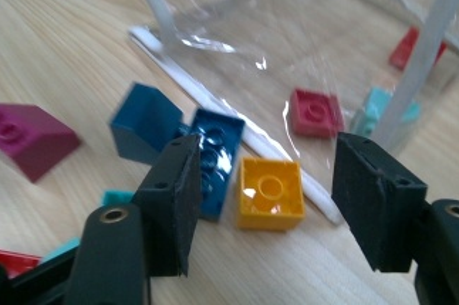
Splitting the photo down the middle, which half would be wrong to throw away if the red block at column 34, row 139 is needed, right or left? Answer: Left
To slide the red block at column 34, row 139 toward the centre of the photo, which side of it should you push on, right or left? Answer: Left
